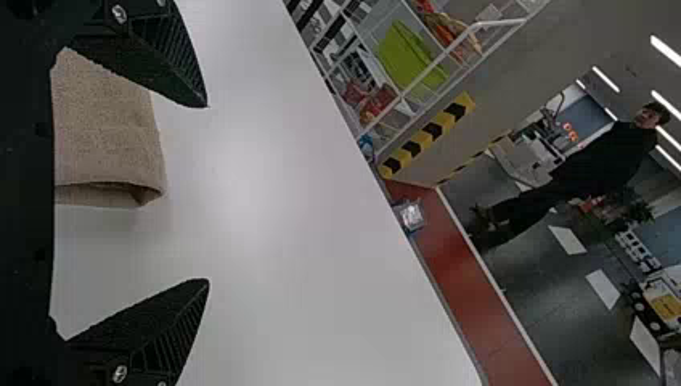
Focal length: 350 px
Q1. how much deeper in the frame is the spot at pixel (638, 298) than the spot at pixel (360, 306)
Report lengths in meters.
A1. Approximately 6.3 m

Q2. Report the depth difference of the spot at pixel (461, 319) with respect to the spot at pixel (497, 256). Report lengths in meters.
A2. Approximately -1.1 m

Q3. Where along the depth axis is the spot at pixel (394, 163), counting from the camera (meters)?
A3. Approximately 2.5 m

